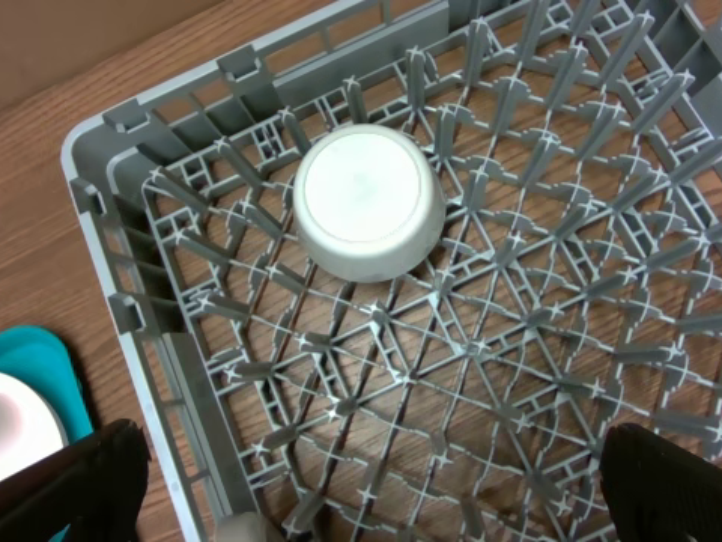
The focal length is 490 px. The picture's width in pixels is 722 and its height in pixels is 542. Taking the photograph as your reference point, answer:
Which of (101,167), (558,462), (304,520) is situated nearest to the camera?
(304,520)

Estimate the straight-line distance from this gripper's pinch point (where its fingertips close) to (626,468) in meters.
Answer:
0.046

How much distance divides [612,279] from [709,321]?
0.072 meters

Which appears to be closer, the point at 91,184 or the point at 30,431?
the point at 91,184

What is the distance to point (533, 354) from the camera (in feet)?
1.244

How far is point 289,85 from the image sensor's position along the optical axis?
16.03 inches

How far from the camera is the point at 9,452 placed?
39.8cm

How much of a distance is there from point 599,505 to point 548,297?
0.155 metres

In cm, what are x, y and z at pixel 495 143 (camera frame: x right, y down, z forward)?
(11.7, -11.0, 41.8)

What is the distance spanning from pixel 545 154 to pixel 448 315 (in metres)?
0.145

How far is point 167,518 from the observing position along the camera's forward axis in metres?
0.404

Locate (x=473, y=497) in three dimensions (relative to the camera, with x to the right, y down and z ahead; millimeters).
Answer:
(86, 172, 368)

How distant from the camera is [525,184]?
1.310ft

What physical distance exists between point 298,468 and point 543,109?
0.366 meters

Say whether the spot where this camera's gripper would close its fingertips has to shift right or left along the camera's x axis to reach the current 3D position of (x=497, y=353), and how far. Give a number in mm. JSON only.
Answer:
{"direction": "right", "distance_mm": 105}

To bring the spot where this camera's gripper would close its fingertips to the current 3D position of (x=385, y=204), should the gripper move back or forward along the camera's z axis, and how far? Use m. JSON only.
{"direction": "forward", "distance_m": 0.237}

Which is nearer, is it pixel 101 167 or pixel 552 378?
pixel 552 378

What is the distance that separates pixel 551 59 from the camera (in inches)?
16.18

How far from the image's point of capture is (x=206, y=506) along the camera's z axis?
345mm

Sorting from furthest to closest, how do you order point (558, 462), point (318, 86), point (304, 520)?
point (318, 86) > point (558, 462) > point (304, 520)

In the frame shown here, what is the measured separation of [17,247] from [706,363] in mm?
610

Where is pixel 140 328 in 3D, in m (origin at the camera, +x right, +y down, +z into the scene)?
(-0.154, 0.040, 0.344)

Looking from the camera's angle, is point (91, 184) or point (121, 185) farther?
point (121, 185)

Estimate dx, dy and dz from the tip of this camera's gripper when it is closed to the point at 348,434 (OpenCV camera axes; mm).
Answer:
(-12, 97, 299)

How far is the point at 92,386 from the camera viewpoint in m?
0.435

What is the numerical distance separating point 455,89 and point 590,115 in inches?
4.62

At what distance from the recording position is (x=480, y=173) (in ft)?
1.190
